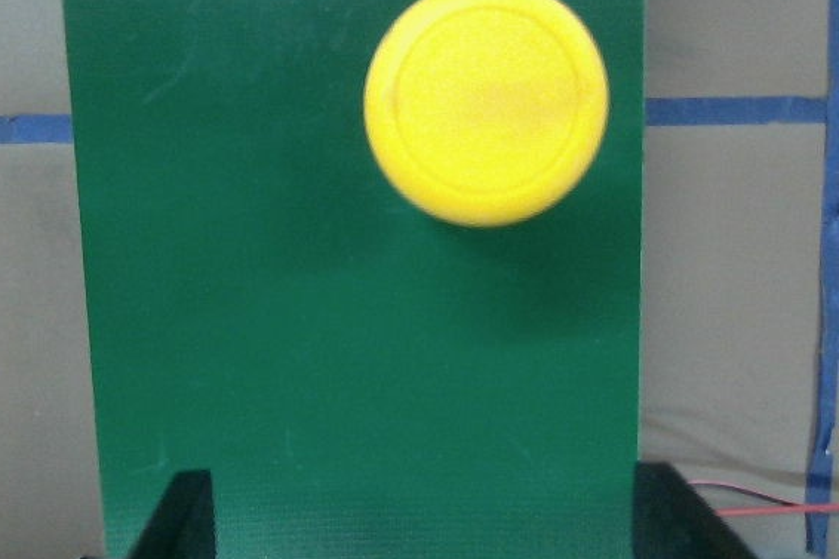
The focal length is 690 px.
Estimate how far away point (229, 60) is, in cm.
17.6
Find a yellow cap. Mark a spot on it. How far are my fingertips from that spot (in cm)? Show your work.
Where the fingertips would meet: at (418, 481), depth ≈ 16.0 cm
Yellow cap: at (486, 98), depth ≈ 14.0 cm
Ahead = object depth − fingertip depth = 14.0 − 16.0 = -2.0 cm
Right of the fingertips ≈ 1.2 cm
Down from the fingertips ≈ -8.5 cm
Total distance = √(ahead² + right² + down²) = √((-2.0)² + 1.2² + (-8.5)²) = 8.8 cm
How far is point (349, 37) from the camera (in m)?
0.176
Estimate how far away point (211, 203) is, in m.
0.180
